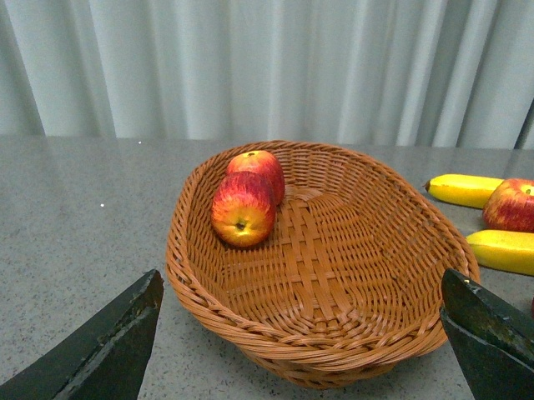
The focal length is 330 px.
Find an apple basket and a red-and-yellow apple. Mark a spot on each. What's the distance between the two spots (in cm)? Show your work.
Apple basket: at (332, 300), depth ~ 28.1 cm
Red-and-yellow apple: at (244, 207), depth ~ 31.3 cm
Gap in the image plane ~ 11.0 cm
Depth gap = 31.3 - 28.1 = 3.2 cm
Straight-line distance = sqrt(gap in the image plane**2 + depth gap**2) = sqrt(11.0**2 + 3.2**2) = 11.5 cm
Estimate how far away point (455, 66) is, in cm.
61.3
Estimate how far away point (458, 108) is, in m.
0.641
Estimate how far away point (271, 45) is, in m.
0.586
